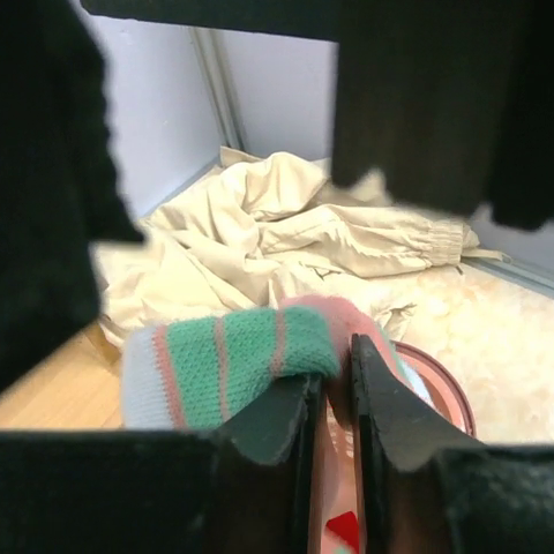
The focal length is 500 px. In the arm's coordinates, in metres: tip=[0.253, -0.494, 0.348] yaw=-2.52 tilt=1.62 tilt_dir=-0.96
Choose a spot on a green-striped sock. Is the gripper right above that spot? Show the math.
Green-striped sock: at (236, 359)
Going straight down, the gripper lands: below the image
Offset right in the image ≈ -0.020 m
Offset up in the image ≈ -0.025 m, after correcting for the viewing angle (in raw pixels, the point is above the landing spot)
Image right, in the arm's axes = (cos(yaw), sin(yaw)) = (cos(-2.52), sin(-2.52)) = (-0.813, -0.582)
Image up, in the arm's axes = (-sin(yaw), cos(yaw)) = (0.582, -0.813)
Move = offset right * image right + offset up * image up = -0.020 * (-0.813, -0.582) + (-0.025) * (0.582, -0.813) = (0.002, 0.032) m
Goal = tip + move = (0.253, -0.494) + (0.002, 0.032) = (0.255, -0.462) m
Length of the move = sqrt(0.002^2 + 0.032^2) = 0.032 m
Lined up (within 0.02 m)? 0.032 >= 0.02, so no
